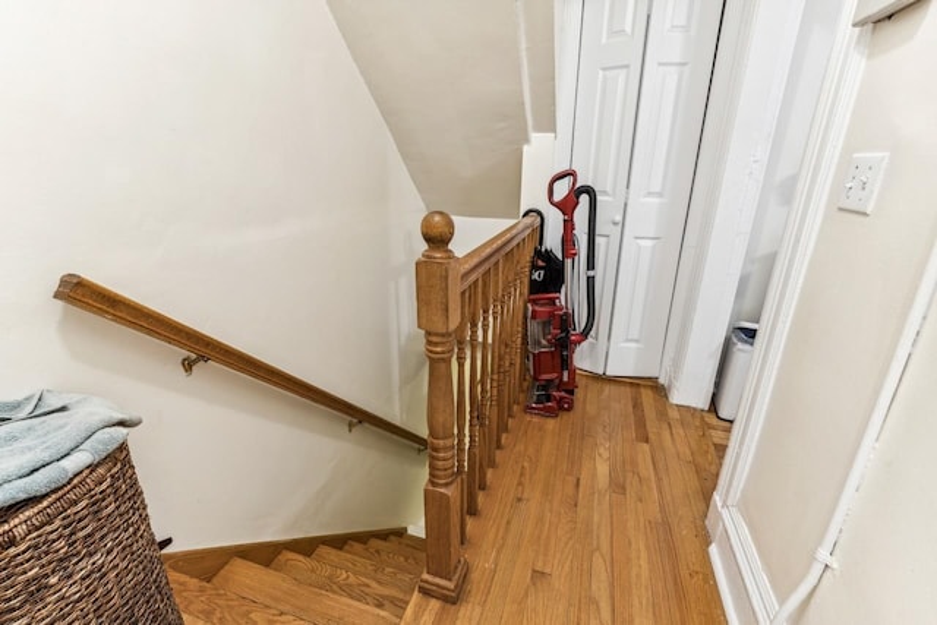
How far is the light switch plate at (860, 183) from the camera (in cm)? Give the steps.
Opposite edges: (872, 152), (853, 213)
Actual span: about 12.8 cm
Span in pixels = sqrt((872 - 853)^2 + (213 - 152)^2) = 64 px
Focal length: about 440 px
Distance from the camera = focal length * actual span / span in pixels = 440 * 12.8 / 64 = 88.0 cm
